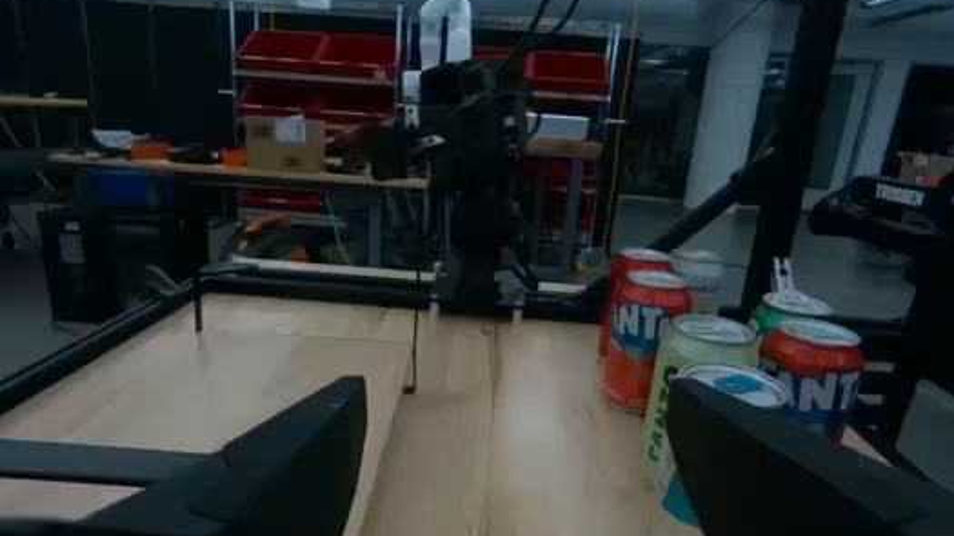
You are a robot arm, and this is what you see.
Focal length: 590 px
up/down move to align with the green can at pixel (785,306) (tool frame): Down: 10.4 centimeters
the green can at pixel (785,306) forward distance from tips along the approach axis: 34.0 centimeters
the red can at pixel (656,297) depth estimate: 49.6 centimeters
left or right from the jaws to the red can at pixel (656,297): Right
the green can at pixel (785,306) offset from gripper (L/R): Right: 23.9 centimeters
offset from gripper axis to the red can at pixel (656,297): Right: 14.6 centimeters, down: 10.7 centimeters
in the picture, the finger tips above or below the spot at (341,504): Above
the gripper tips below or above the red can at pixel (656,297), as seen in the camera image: Below
